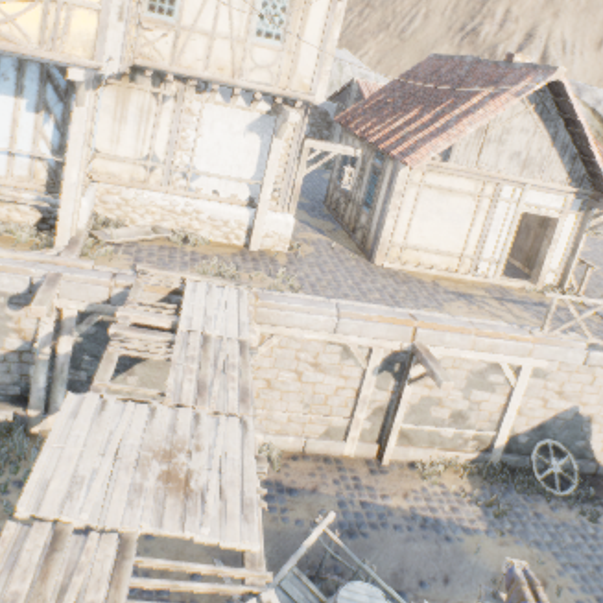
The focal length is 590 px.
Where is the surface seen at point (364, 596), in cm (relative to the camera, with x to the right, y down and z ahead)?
(78, 368, 843)

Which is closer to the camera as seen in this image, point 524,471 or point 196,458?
point 196,458

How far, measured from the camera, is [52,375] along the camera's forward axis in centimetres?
1194

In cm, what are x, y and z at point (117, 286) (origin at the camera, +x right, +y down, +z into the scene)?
(-358, -34, 1136)

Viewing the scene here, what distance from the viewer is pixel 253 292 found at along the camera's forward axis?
12.3m

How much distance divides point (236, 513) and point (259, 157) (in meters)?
9.74

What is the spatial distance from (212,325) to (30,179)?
18.2ft

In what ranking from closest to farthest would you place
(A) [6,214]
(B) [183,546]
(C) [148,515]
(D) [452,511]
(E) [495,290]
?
(C) [148,515]
(B) [183,546]
(A) [6,214]
(D) [452,511]
(E) [495,290]

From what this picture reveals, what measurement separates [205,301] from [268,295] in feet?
5.35

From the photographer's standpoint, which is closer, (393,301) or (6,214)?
(6,214)

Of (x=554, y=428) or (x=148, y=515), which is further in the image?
(x=554, y=428)

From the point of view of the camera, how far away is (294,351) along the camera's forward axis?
12.8m

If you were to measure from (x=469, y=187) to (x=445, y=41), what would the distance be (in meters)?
49.8

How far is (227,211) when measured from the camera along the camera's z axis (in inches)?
580

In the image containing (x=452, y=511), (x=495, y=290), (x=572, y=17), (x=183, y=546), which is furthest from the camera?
(x=572, y=17)

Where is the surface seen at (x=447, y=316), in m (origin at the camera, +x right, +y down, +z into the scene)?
(3.30, 0.23, 13.91)

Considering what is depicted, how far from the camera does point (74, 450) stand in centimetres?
688

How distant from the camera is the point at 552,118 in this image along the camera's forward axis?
15294 mm

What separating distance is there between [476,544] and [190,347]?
718 centimetres

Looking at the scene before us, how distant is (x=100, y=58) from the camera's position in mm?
9450

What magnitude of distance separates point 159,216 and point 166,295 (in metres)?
3.64

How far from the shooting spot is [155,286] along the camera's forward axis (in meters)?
11.5

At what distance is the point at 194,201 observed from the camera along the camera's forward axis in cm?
1450
